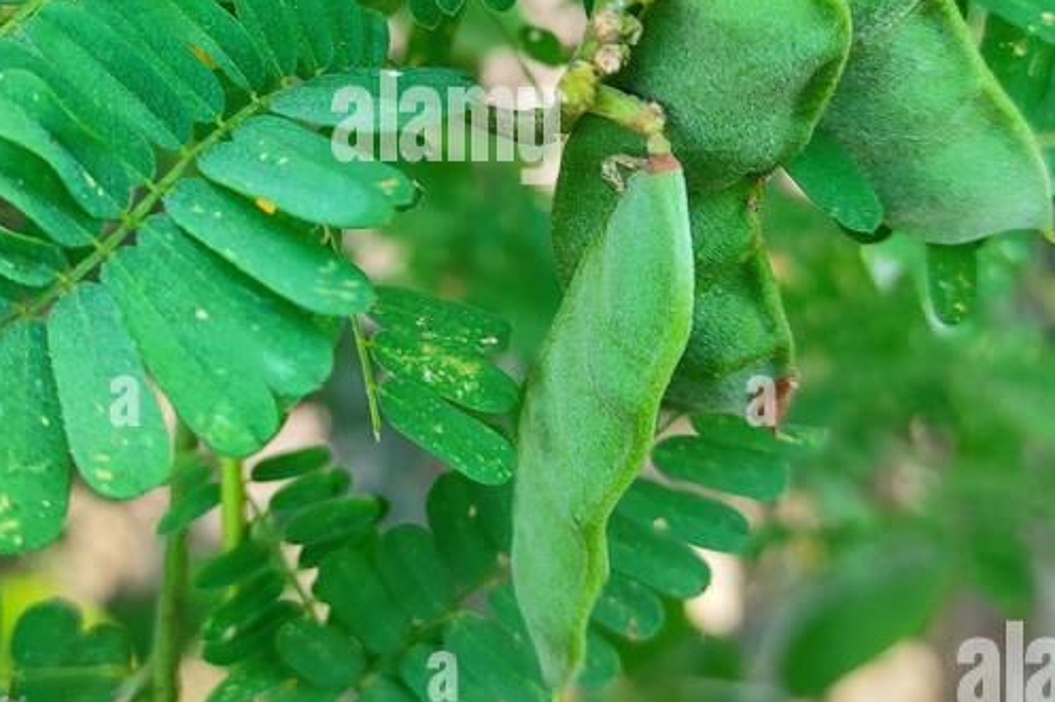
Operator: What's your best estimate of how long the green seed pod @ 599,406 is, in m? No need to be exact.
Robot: About 0.04 meters
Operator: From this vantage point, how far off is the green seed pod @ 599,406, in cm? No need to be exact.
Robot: About 24 centimeters
